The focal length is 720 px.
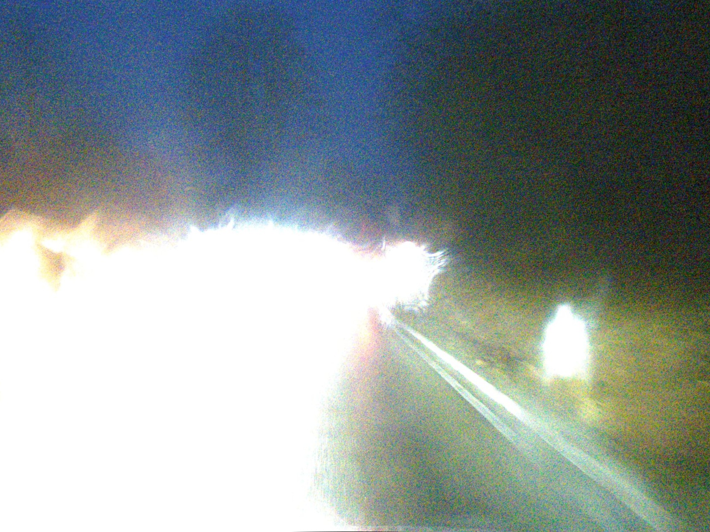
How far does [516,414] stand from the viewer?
7.95 metres

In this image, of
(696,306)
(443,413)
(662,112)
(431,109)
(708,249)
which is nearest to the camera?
(443,413)

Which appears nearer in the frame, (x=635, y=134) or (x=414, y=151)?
(x=635, y=134)

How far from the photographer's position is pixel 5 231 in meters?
33.8

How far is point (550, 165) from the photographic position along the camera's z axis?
22.8m

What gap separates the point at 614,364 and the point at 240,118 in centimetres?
6382

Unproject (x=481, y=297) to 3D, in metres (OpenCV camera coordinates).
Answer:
(3.65, 0.87, 20.69)

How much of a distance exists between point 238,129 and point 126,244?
198 ft

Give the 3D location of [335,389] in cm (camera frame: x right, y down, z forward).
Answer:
(-25, 148, 898)

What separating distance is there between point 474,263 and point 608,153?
14.8 m

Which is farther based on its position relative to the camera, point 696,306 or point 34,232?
point 34,232

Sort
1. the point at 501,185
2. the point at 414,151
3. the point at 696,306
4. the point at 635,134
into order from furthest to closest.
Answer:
the point at 414,151
the point at 501,185
the point at 635,134
the point at 696,306

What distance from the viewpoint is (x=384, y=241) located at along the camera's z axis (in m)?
33.3

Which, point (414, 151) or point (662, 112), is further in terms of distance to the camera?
point (414, 151)

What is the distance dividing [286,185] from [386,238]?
44918 millimetres

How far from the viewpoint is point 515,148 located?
910 inches

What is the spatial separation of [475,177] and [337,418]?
26745 millimetres

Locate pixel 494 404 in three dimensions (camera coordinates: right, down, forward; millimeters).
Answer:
(1627, 1540, 8375)

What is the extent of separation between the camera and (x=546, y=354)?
27.2 feet

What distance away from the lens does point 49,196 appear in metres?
35.4

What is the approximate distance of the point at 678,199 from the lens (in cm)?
1361

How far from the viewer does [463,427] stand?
7053 millimetres

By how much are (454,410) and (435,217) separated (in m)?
25.7
